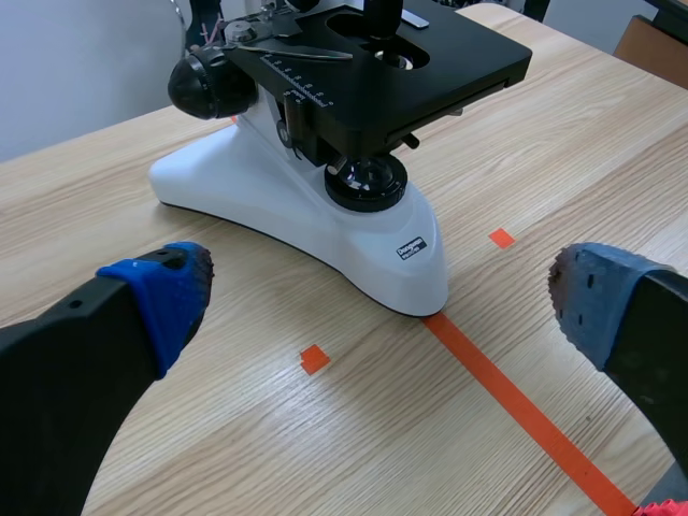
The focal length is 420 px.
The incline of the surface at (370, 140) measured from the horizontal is 84°.
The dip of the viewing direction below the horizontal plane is 52°.
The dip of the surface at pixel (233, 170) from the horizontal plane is 31°.
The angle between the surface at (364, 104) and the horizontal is 2°.
